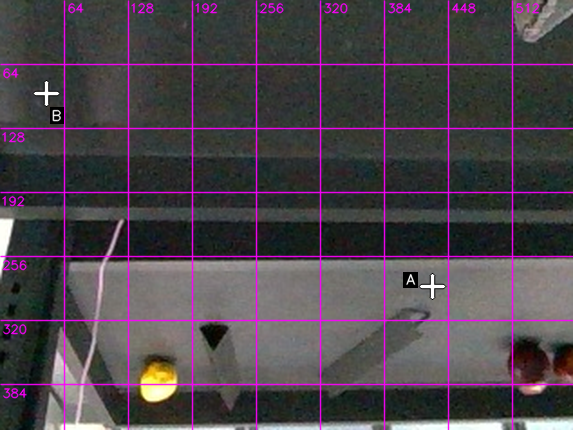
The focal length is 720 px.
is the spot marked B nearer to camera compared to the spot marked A yes
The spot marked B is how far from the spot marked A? about 0.653 m
